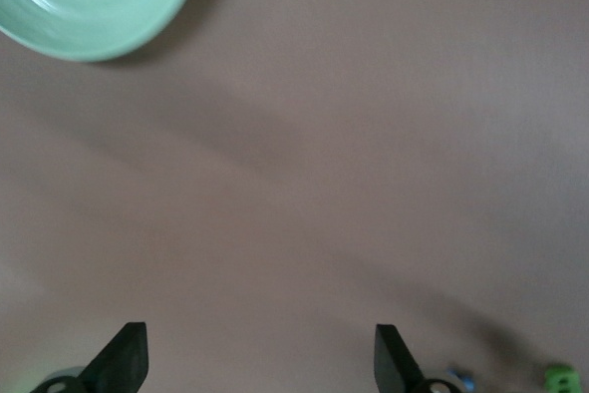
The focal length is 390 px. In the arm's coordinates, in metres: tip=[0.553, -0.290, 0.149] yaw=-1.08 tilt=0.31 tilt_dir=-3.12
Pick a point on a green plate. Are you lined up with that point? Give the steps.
Green plate: pixel (77, 8)
Going straight down, the gripper lands at: (299, 209)
Offset right in the image ~ -0.154 m
Offset up in the image ~ 0.149 m
Image right, in the arm's axes = (cos(yaw), sin(yaw)) = (cos(-1.08), sin(-1.08)) = (0.471, -0.882)
Image up, in the arm's axes = (-sin(yaw), cos(yaw)) = (0.882, 0.471)
Move = offset right * image right + offset up * image up = -0.154 * (0.471, -0.882) + 0.149 * (0.882, 0.471) = (0.059, 0.206) m
Goal = tip + move = (0.553, -0.290) + (0.059, 0.206) = (0.612, -0.084) m
Length of the move = sqrt(0.059**2 + 0.206**2) = 0.214 m
Lined up (within 0.02 m)? 0.214 >= 0.02, so no
